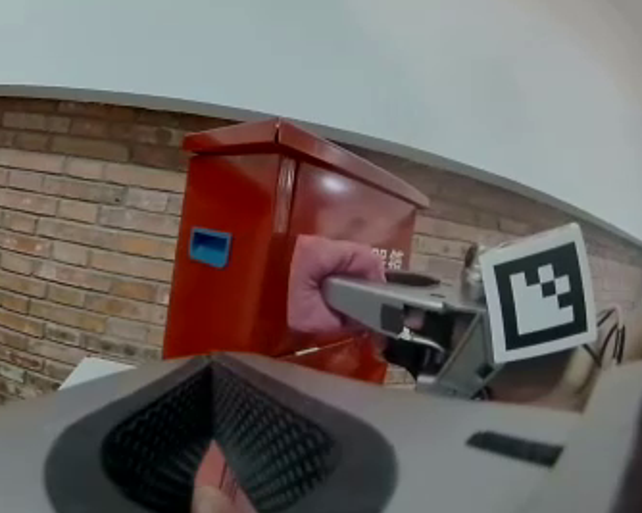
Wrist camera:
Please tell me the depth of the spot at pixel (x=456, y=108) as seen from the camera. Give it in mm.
772 mm
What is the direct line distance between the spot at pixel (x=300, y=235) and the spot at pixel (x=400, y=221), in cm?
22.3 cm
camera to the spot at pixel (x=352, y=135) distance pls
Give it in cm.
69.0 cm
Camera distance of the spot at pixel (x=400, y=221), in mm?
454 mm
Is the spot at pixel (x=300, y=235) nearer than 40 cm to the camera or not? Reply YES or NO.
YES
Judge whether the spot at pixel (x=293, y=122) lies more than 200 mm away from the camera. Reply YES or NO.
YES
